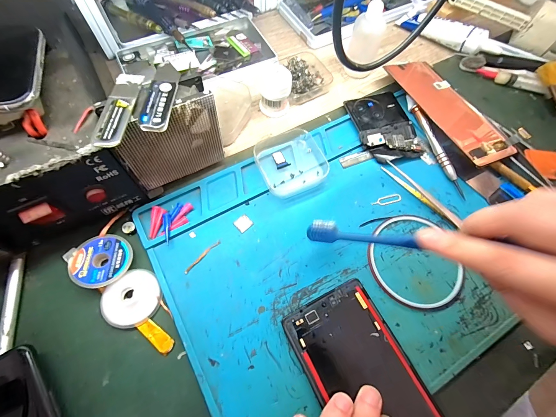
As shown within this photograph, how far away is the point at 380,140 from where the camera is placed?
28.8 cm

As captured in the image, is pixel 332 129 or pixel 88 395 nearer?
pixel 88 395

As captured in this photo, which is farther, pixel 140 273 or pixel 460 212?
pixel 460 212

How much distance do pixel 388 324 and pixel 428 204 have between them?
12.1 centimetres

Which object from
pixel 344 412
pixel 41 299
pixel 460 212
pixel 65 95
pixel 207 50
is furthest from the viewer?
pixel 207 50

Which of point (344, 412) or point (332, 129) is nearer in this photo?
point (344, 412)

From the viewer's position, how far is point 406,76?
0.317m

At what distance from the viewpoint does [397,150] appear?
28.5 cm

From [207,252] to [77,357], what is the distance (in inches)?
4.76

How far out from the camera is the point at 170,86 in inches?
7.70

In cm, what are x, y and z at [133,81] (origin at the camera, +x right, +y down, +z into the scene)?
(-10.7, -9.5, 19.9)

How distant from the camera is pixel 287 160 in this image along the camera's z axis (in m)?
0.275

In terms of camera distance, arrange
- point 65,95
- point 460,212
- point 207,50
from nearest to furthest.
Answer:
point 65,95 → point 460,212 → point 207,50

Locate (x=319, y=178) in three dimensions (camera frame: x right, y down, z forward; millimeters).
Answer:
(41, -30, 267)

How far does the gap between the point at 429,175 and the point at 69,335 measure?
1.157 feet

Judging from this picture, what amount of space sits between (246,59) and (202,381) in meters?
0.347

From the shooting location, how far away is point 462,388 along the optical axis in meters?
0.204

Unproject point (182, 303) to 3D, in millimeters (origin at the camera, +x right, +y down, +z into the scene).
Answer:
(-78, 77, 219)

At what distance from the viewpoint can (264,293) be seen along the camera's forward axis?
0.741ft

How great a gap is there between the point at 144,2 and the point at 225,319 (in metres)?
0.392

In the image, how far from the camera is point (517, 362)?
21.1 centimetres

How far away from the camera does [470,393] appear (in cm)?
20.2

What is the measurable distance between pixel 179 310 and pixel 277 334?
0.081 meters
